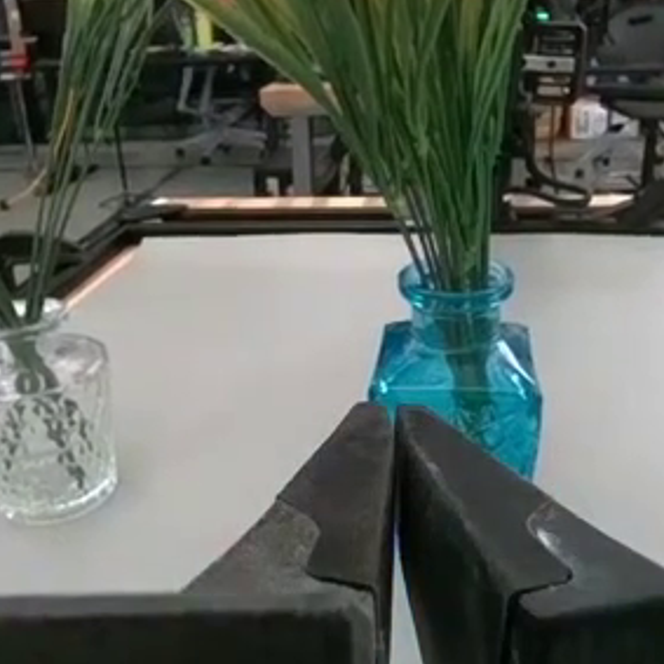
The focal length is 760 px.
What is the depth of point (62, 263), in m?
0.70
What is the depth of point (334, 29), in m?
0.23
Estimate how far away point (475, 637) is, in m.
0.07
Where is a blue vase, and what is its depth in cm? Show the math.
Position in the image: (456, 360)
Endpoints: (374, 371), (533, 371)
Span in pixels = 533 - 374 = 159 px
Physical span ≈ 6.3 cm
Distance = focal length * physical span / span in pixels = 760 * 6.3 / 159 = 30.1 cm
